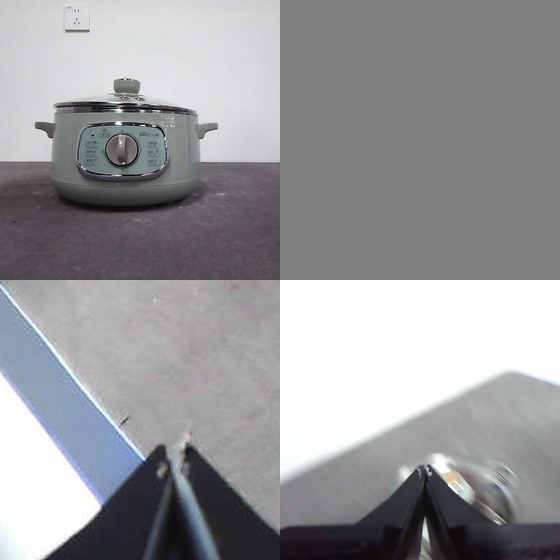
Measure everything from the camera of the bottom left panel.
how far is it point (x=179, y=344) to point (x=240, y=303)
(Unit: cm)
5.9 cm.

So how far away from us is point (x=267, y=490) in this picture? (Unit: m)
0.463 m.

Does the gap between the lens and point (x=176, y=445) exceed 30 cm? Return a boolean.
True

